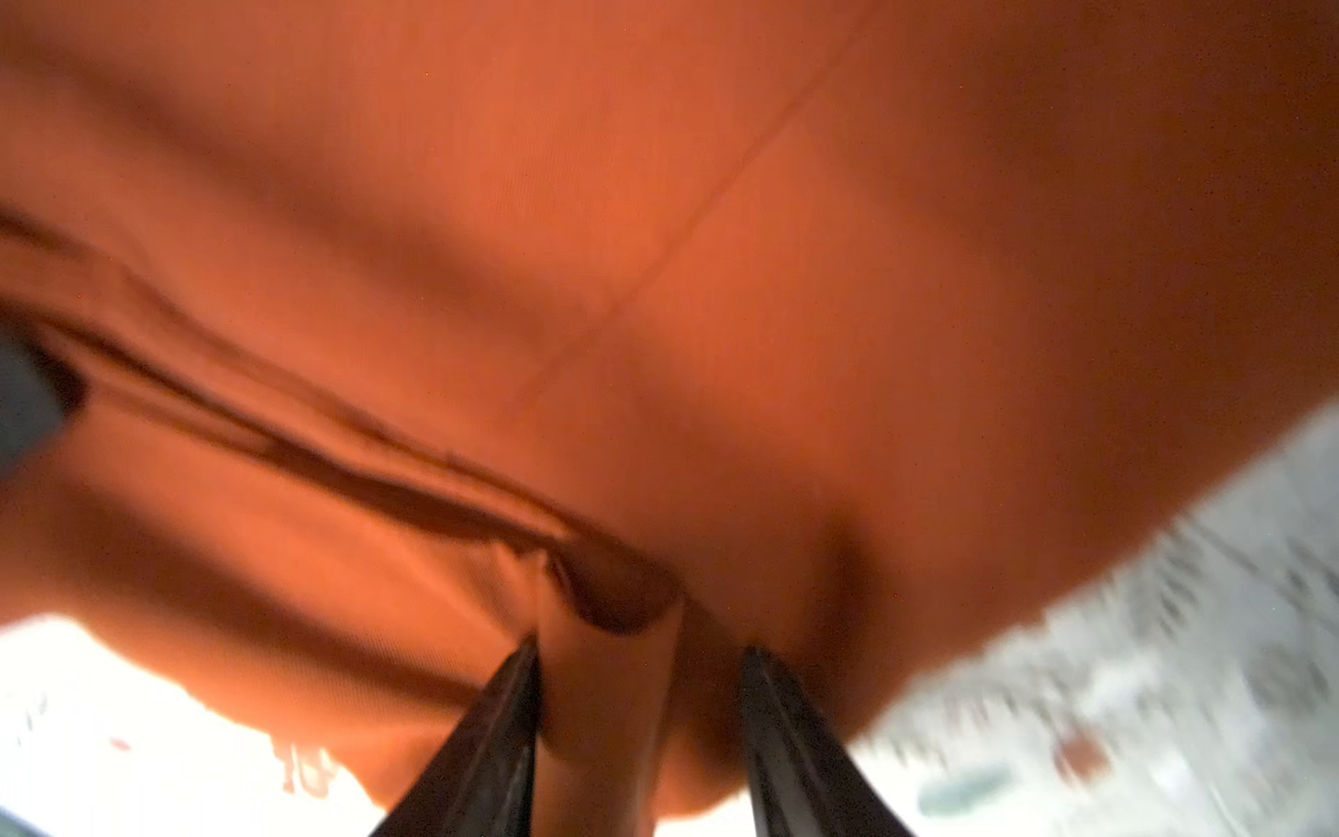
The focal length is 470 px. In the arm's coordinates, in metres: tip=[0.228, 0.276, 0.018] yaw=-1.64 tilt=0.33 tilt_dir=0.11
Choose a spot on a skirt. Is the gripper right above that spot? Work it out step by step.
Skirt: at (651, 217)
Going straight down, the gripper lands at: (654, 679)
Offset right in the picture ≈ -0.001 m
Offset up in the picture ≈ 0.082 m
Picture right, in the arm's axes = (cos(yaw), sin(yaw)) = (cos(-1.64), sin(-1.64)) = (-0.069, -0.998)
Picture up, in the arm's axes = (-sin(yaw), cos(yaw)) = (0.998, -0.069)
Move = offset right · picture right + offset up · picture up = -0.001 · (-0.069, -0.998) + 0.082 · (0.998, -0.069) = (0.082, -0.005) m
Goal = tip + move = (0.228, 0.276) + (0.082, -0.005) = (0.310, 0.271) m
Distance to move = √(0.082² + (-0.005)²) = 0.082 m
Lined up (within 0.02 m)? 0.082 ≥ 0.02, so no
